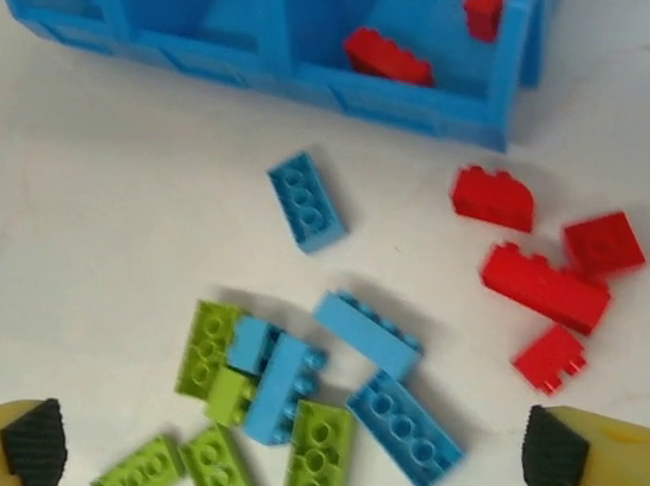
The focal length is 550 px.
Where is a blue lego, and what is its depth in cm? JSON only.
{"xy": [383, 407], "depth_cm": 31.2}
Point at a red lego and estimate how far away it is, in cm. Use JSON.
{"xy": [499, 199], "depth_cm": 31.0}
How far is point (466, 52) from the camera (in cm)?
37.8
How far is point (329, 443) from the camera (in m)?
0.316
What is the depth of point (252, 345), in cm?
33.8
